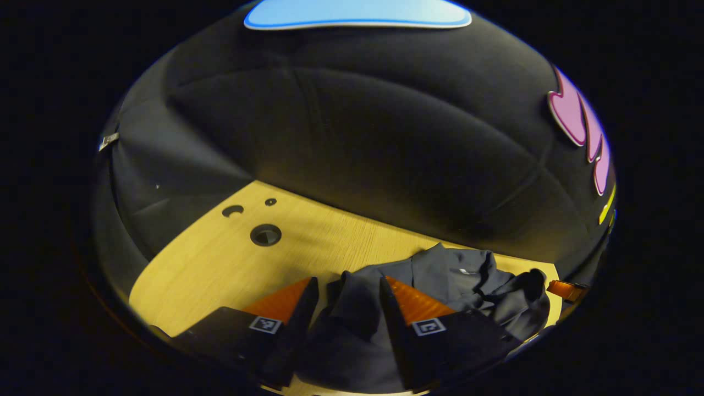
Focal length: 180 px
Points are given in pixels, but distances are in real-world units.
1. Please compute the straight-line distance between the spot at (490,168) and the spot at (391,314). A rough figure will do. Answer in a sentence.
The segment joining the spot at (490,168) and the spot at (391,314) has a length of 20 centimeters.
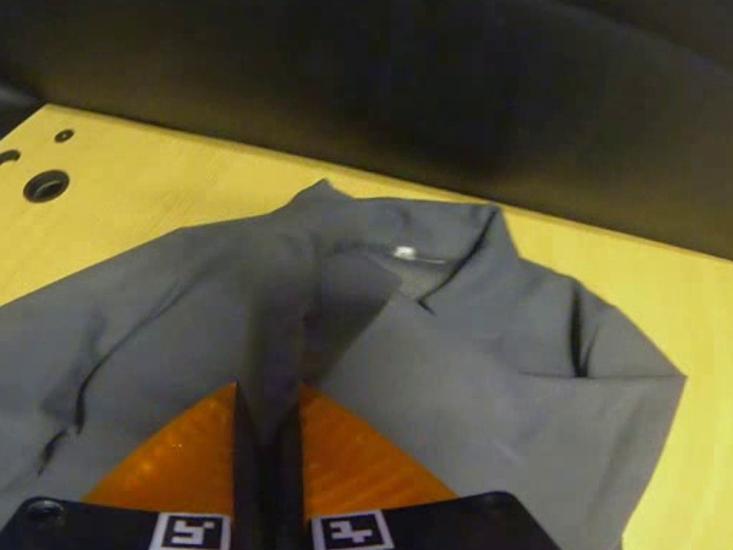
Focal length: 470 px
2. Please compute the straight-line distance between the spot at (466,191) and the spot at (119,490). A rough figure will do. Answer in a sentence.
The segment joining the spot at (466,191) and the spot at (119,490) has a length of 39 centimeters.
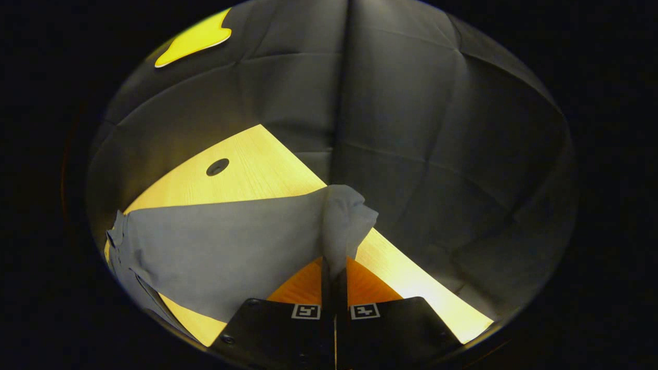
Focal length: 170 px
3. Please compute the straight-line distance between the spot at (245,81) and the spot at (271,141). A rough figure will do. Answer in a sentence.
The segment joining the spot at (245,81) and the spot at (271,141) has a length of 20 centimeters.
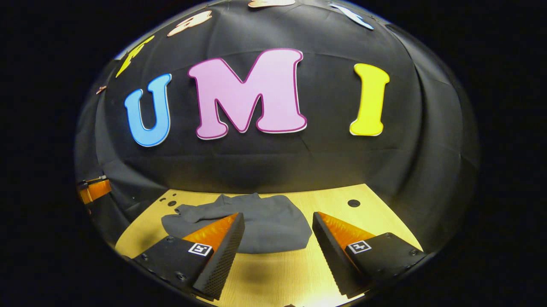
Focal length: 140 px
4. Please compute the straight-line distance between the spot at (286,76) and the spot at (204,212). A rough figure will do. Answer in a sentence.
The segment joining the spot at (286,76) and the spot at (204,212) has a length of 63 centimeters.
